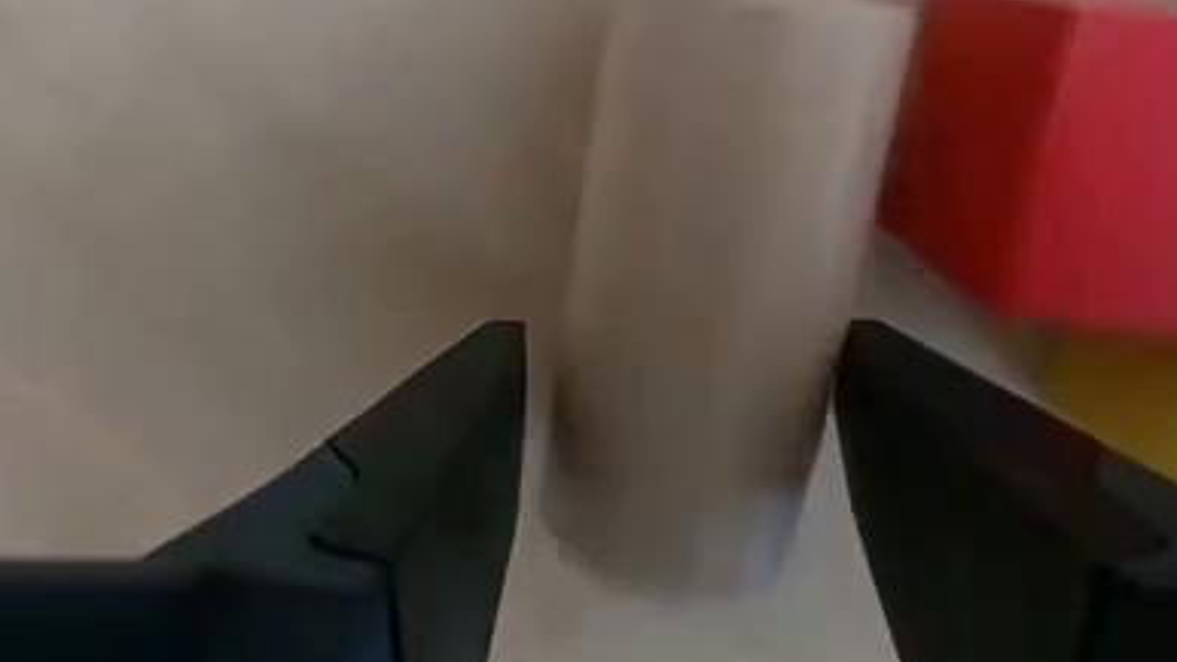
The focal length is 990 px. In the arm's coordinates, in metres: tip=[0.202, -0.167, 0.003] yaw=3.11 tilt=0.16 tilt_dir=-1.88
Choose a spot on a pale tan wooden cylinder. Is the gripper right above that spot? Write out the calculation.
Pale tan wooden cylinder: at (711, 257)
Where the gripper would land: (680, 358)
Offset right in the picture: about 0.001 m
Offset up in the picture: about 0.015 m
Picture right, in the arm's axes = (cos(yaw), sin(yaw)) = (cos(3.11), sin(3.11)) = (-1.000, 0.032)
Picture up, in the arm's axes = (-sin(yaw), cos(yaw)) = (-0.032, -1.000)
Move = offset right * picture right + offset up * picture up = 0.001 * (-1.000, 0.032) + 0.015 * (-0.032, -1.000) = (-0.001, -0.015) m
Target = tip + move = (0.202, -0.167) + (-0.001, -0.015) = (0.201, -0.182) m
Length of the move = sqrt((-0.001)^2 + (-0.015)^2) = 0.015 m
Lined up (within 0.02 m)? 0.015 < 0.02, so yes
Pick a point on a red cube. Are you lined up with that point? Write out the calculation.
Red cube: at (1120, 160)
Where the gripper would land: (680, 358)
Offset right in the picture: about 0.037 m
Offset up in the picture: about 0.025 m
Picture right, in the arm's axes = (cos(yaw), sin(yaw)) = (cos(3.11), sin(3.11)) = (-1.000, 0.032)
Picture up, in the arm's axes = (-sin(yaw), cos(yaw)) = (-0.032, -1.000)
Move = offset right * picture right + offset up * picture up = 0.037 * (-1.000, 0.032) + 0.025 * (-0.032, -1.000) = (-0.038, -0.024) m
Target = tip + move = (0.202, -0.167) + (-0.038, -0.024) = (0.164, -0.191) m
Length of the move = sqrt((-0.038)^2 + (-0.024)^2) = 0.045 m
Lined up (within 0.02 m)? 0.045 >= 0.02, so no
